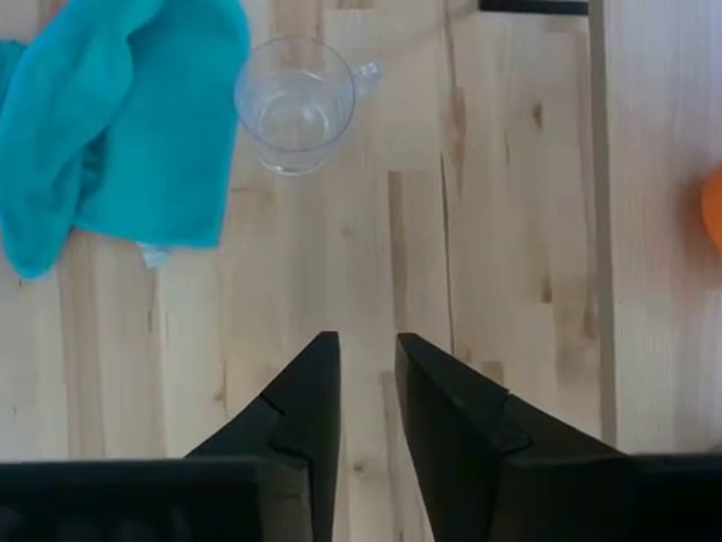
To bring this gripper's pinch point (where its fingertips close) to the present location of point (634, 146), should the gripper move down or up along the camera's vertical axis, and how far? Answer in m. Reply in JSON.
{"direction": "up", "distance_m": 0.082}

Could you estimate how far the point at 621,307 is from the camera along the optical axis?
0.842 feet

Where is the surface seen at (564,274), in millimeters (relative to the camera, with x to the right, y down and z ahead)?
(167, 3, 413)

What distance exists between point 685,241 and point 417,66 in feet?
0.767

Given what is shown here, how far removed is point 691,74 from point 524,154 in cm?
15.0

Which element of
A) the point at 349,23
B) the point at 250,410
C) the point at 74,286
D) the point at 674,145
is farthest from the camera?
the point at 349,23

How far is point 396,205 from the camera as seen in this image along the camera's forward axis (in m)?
0.391

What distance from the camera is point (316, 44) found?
0.382 m

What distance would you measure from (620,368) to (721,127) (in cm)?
13.7

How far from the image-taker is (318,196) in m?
0.382

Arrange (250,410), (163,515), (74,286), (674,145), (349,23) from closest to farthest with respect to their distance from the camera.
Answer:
1. (163,515)
2. (250,410)
3. (674,145)
4. (74,286)
5. (349,23)

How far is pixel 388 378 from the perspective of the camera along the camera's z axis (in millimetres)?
390

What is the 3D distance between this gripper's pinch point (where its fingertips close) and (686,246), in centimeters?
22.6

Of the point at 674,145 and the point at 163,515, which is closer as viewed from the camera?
the point at 163,515

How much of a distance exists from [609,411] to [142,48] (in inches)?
15.12

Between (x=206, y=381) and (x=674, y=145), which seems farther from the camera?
(x=206, y=381)

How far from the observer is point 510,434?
0.217ft

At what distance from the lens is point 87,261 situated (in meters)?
0.354

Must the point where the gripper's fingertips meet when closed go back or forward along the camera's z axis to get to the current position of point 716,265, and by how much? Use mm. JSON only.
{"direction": "forward", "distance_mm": 155}

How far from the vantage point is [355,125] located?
1.270ft

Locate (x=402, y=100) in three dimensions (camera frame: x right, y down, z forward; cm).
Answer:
(3.2, -13.6, 39.2)

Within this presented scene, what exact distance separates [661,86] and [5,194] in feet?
1.313

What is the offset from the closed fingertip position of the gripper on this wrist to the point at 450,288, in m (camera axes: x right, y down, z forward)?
(0.067, -0.004, 0.288)

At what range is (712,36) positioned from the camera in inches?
10.42

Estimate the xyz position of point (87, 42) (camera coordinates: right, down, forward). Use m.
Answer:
(-0.188, -0.157, 0.324)

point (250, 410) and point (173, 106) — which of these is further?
point (173, 106)

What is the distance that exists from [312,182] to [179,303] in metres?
0.137
